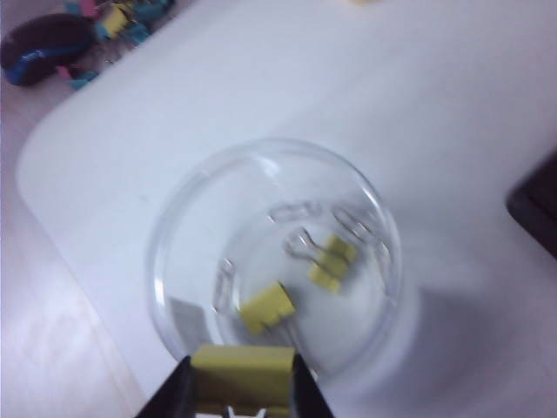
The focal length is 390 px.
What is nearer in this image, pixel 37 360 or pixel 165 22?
pixel 37 360

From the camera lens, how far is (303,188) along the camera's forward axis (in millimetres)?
230

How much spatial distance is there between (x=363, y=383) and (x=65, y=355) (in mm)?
229

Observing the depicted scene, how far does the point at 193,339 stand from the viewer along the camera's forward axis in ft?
0.700

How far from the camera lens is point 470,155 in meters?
0.211

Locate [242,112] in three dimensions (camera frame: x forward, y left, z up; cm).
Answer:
(26.2, 2.7, 6.3)

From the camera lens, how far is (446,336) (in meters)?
0.182

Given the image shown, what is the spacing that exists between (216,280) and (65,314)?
0.162 meters

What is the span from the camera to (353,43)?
260mm

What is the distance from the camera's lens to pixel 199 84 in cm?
28.1

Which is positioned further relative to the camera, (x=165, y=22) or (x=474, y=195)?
(x=165, y=22)

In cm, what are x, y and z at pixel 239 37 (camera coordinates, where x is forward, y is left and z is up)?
(28.8, 3.2, 12.4)

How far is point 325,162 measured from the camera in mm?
232

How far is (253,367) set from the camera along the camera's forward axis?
0.097 m

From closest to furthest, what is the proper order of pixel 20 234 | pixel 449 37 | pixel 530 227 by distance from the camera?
pixel 530 227
pixel 449 37
pixel 20 234

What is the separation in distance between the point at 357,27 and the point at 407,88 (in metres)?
0.061

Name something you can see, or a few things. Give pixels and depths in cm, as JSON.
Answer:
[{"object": "open box", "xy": [274, 271], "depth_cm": 21.6}, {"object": "yellow clip", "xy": [242, 375], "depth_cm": 9.8}]

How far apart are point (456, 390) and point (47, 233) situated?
0.849ft
